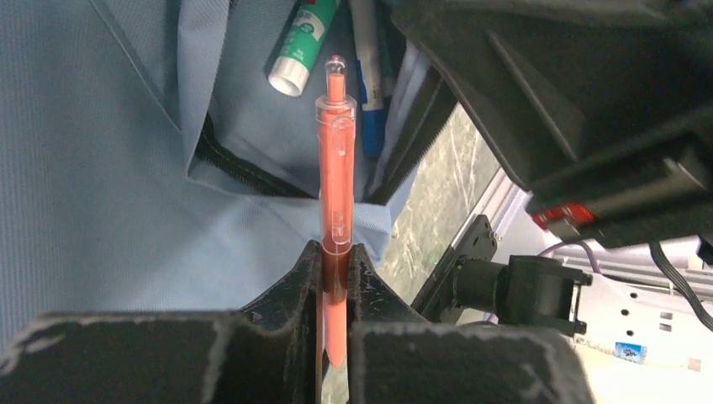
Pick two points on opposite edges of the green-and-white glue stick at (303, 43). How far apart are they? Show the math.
Actual size ≈ 1.8 cm
Edges: (286, 36), (319, 50)
Size in the image = √((319 − 286)² + (50 − 36)²) = 36 px
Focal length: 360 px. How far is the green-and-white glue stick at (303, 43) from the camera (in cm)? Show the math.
Distance from the camera = focal length × actual size ÷ size in the image = 360 × 1.8 ÷ 36 = 18.0 cm
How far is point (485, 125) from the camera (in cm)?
12.8
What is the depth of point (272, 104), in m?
0.205
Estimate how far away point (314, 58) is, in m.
0.195
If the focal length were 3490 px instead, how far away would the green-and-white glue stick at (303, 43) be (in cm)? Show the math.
Distance from the camera = focal length × actual size ÷ size in the image = 3490 × 1.8 ÷ 36 = 174.5 cm
